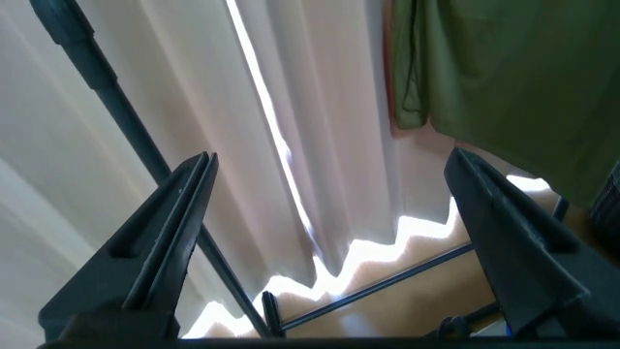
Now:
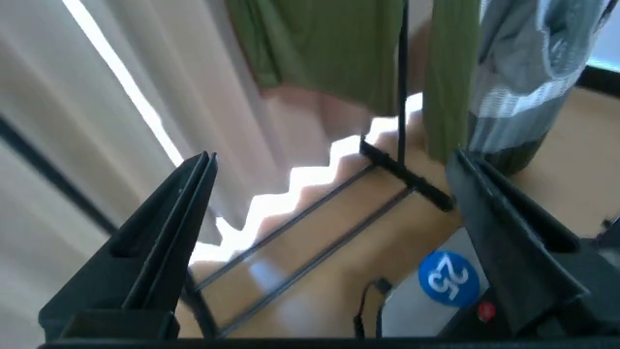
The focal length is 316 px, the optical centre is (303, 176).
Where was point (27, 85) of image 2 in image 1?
[172, 105]
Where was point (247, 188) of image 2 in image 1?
[351, 230]
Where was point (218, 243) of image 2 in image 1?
[311, 285]
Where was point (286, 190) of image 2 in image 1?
[393, 240]
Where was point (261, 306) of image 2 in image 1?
out of view
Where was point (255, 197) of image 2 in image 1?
[355, 240]
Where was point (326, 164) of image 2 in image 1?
[445, 221]
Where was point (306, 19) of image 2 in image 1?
[492, 63]
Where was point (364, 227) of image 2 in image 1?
[488, 309]
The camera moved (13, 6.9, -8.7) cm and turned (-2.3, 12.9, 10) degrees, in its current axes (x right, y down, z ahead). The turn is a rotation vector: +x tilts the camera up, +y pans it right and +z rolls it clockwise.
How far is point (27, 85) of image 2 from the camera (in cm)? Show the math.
Same point in image 1: (172, 105)
Lens distortion: small
Corrected for the turn = (172, 105) rotated by (2.3, -12.9, -10) degrees = (63, 115)
Shift in x = 63 - 27 = 36 px
Pixels from centre = 63 - 303 = -240 px
Depth = (focal length × move right - pixels from centre × move ahead) / shift = (316 × 13 - (-240) × (-8.7)) / 36 = (4108 - 2088) / 36 = 2020 / 36 = 56.1 cm
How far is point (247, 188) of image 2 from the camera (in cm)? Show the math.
Same point in image 1: (351, 230)
Lens distortion: small
Corrected for the turn = (351, 230) rotated by (2.3, -12.9, -10) degrees = (287, 214)
Shift in x = 287 - 247 = 40 px
Pixels from centre = 287 - 303 = -16 px
Depth = (focal length × move right - pixels from centre × move ahead) / shift = (316 × 13 - (-16) × (-8.7)) / 40 = (4108 - 139.2) / 40 = 3968.8 / 40 = 99.2 cm
